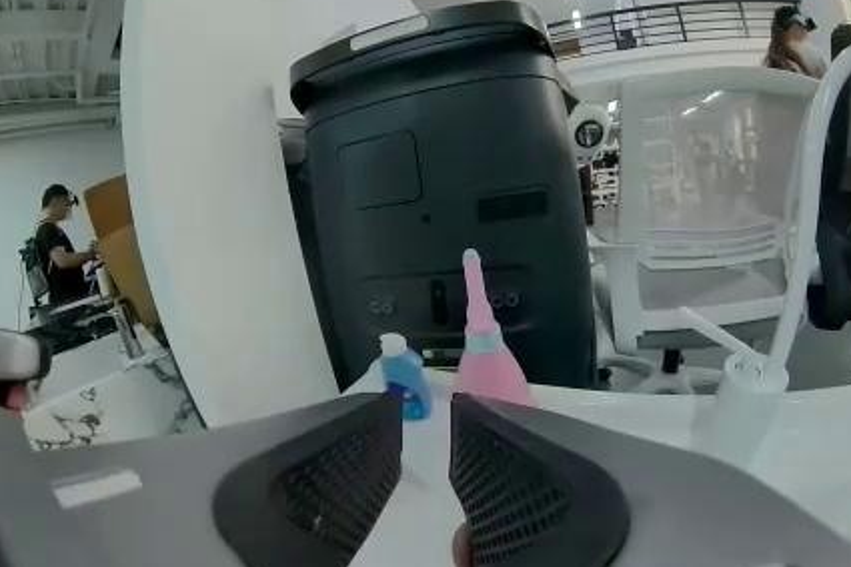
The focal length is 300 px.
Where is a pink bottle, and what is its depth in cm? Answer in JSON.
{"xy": [491, 371], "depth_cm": 24.3}
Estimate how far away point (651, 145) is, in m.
0.458
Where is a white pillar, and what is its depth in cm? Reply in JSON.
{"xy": [201, 135], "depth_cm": 38.5}
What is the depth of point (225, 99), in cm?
41.6
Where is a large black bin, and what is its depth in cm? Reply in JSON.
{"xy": [437, 117], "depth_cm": 47.8}
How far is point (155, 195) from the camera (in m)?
0.330
